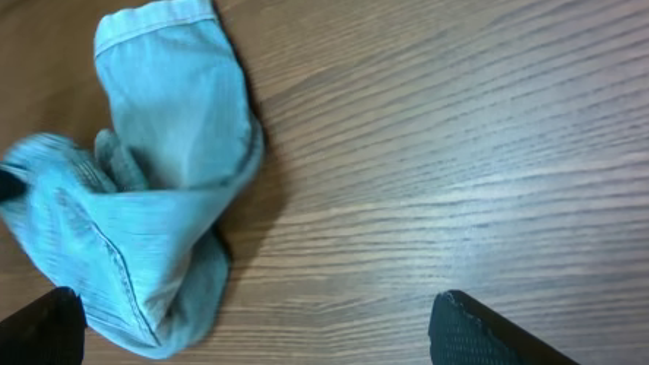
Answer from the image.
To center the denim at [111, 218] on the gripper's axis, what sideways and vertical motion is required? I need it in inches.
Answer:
4.4 inches left, 5.2 inches down.
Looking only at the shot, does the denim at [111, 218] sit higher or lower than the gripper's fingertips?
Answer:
Higher.
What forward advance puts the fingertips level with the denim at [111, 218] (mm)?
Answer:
About 230 millimetres.
